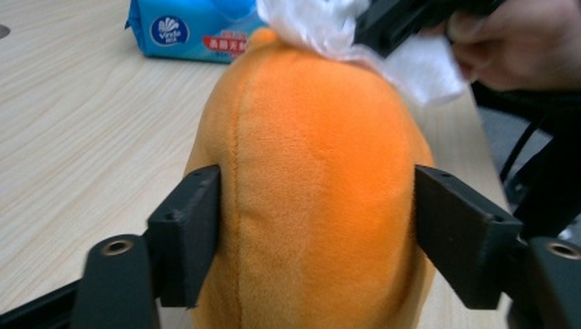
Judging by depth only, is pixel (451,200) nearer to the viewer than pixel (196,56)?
Yep.
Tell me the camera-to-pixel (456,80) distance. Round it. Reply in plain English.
Approximately 13 centimetres.
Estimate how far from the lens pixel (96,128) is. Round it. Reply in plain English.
About 23 centimetres.
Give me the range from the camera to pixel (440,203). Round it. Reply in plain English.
Maybe 8 centimetres.
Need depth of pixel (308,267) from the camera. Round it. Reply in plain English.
I'd say 7 centimetres.
